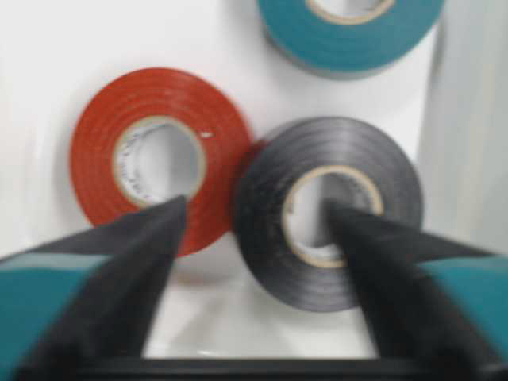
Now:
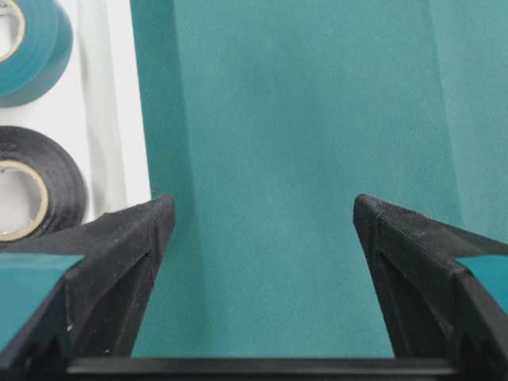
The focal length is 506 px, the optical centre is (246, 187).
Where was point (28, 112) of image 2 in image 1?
[348, 92]
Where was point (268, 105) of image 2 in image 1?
out of view
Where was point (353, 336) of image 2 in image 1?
out of view
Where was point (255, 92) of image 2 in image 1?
out of view
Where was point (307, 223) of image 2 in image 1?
out of view
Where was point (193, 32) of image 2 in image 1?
out of view
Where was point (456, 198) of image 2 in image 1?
out of view
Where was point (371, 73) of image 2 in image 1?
out of view
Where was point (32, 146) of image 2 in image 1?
[384, 158]
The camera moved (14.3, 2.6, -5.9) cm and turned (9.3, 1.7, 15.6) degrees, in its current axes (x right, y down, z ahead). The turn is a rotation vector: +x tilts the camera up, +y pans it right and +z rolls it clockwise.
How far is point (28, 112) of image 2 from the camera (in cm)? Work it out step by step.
Same point in image 1: (348, 92)
Lens distortion: small
Without the rotation = (348, 92) rotated by (-9.3, -1.7, -15.6) degrees = (313, 153)
Parallax in x = 313 - 28 = 285 px
Pixels from centre = 313 - 246 = 67 px
Depth = (focal length × move right - pixels from centre × move ahead) / parallax = (506 × 14.3 - 67 × (-5.9)) / 285 = (7235.8 - (-395.3)) / 285 = 7631.1 / 285 = 26.8 cm
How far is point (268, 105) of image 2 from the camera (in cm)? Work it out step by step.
Same point in image 1: out of view, so can't triangulate
Depth by eye ≈ 25.8 cm
